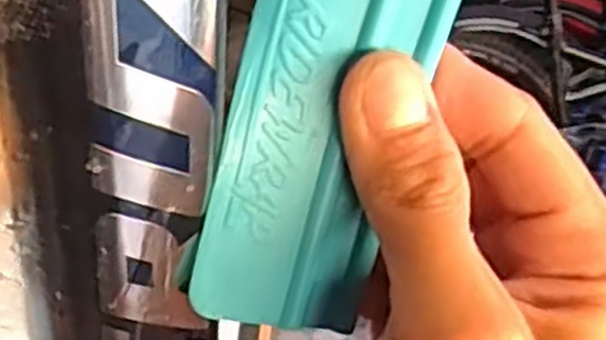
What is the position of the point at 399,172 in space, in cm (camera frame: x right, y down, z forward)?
(2.1, 0.1, 18.8)

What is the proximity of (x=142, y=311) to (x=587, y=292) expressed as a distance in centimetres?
10.0

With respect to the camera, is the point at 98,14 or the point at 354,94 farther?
the point at 354,94

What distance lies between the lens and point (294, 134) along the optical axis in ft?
0.651

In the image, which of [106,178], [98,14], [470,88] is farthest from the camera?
[470,88]

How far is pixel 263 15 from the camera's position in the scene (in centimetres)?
18.9

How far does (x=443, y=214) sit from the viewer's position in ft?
0.600

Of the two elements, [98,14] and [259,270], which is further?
[259,270]

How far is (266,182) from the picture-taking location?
200 mm

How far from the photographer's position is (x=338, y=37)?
7.57 inches

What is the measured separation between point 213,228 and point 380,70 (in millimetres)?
52

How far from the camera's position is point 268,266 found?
20.7cm

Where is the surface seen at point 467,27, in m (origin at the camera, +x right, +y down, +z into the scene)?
(0.450, -0.391, 2.421)

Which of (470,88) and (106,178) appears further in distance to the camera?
(470,88)

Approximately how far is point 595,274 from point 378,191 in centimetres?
5.2

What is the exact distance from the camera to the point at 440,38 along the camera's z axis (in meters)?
0.198

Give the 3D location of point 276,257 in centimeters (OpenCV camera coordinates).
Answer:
(-0.6, 2.1, 20.6)

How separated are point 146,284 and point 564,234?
0.311ft

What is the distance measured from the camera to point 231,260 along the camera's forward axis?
0.668ft

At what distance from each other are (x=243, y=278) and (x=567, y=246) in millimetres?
74

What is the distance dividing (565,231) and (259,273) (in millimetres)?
70

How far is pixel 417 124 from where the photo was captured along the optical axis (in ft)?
0.628

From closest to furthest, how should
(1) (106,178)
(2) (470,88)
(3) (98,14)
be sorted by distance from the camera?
(3) (98,14) < (1) (106,178) < (2) (470,88)
